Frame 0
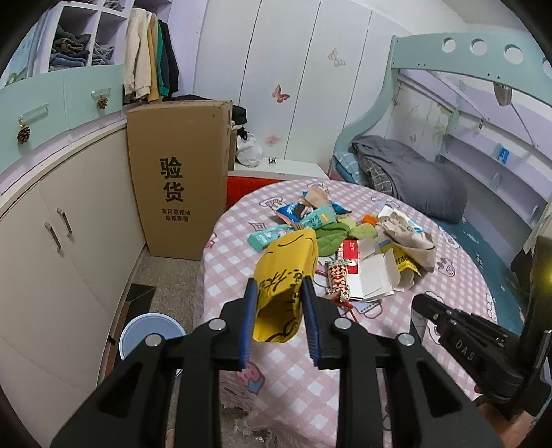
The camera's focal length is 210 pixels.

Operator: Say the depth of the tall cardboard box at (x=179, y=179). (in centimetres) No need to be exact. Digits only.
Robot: 84
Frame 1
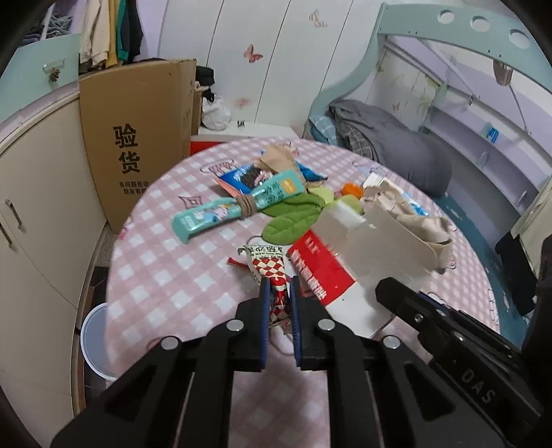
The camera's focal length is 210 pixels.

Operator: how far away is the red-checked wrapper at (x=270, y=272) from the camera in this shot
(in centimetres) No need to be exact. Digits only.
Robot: 12
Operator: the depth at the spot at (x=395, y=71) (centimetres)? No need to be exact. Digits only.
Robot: 112
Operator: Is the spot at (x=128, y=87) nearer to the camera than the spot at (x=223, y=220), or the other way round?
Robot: spot at (x=223, y=220)
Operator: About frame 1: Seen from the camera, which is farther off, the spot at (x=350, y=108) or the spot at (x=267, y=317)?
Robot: spot at (x=350, y=108)
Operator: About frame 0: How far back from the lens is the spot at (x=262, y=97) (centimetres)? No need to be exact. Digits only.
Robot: 125
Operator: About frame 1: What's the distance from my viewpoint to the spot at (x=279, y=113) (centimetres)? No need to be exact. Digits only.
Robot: 133
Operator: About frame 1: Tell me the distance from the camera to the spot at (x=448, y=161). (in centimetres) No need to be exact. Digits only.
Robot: 103
